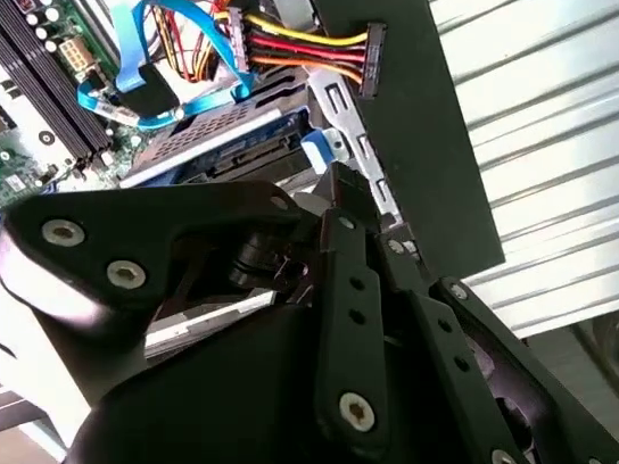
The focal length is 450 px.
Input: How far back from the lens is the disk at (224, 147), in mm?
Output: 206 mm.
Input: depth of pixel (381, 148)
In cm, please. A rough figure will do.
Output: 18 cm.
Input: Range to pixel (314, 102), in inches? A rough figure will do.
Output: 8 in.
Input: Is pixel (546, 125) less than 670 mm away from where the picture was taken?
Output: Yep.
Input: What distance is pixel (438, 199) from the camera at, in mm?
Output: 191 mm.
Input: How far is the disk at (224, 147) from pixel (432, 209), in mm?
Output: 97 mm.
